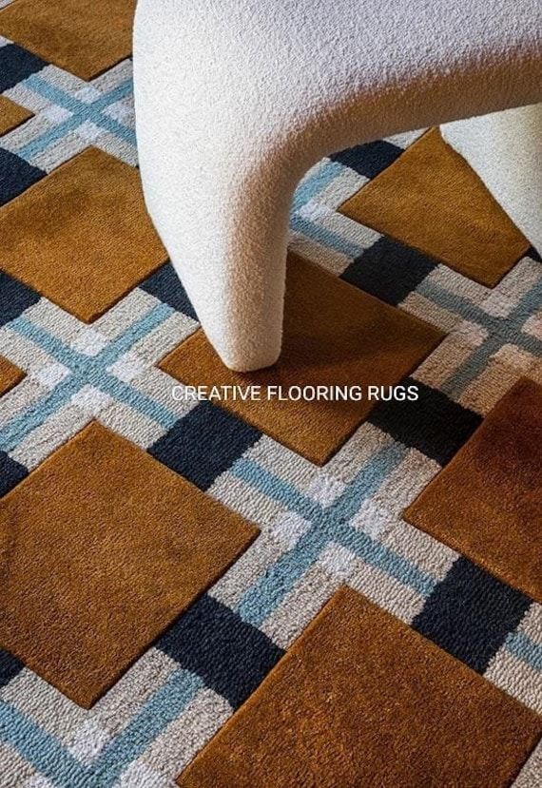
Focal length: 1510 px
Input: In this image, is the curved chair leg at column 214, row 202 narrower than 0.1 m? Return JSON.
Output: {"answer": false}
